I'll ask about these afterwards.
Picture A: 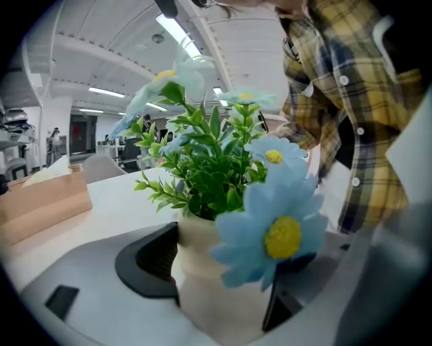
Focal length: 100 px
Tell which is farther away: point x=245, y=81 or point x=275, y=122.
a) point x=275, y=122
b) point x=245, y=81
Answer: a)
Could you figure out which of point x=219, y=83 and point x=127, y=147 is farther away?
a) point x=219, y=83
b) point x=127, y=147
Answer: a)
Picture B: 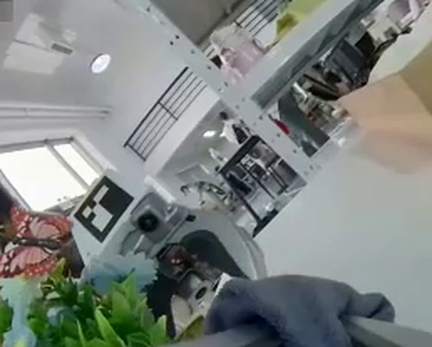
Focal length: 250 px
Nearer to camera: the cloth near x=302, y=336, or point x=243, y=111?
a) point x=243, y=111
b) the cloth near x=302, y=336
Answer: b)
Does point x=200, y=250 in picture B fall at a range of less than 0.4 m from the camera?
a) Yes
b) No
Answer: a)
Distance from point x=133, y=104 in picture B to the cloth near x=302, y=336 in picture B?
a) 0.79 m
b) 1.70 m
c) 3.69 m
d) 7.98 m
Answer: d)
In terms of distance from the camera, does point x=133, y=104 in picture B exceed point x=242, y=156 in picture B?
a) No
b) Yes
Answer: b)
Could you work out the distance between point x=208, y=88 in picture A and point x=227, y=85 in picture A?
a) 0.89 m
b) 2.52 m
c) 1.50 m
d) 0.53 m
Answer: a)
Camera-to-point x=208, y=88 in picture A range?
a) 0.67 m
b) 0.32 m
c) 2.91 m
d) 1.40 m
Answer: c)
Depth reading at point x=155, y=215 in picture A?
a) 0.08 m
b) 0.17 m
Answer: b)
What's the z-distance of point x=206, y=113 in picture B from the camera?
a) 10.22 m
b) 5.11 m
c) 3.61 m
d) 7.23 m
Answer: d)
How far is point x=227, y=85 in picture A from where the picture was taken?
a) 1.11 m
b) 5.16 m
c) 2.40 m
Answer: c)
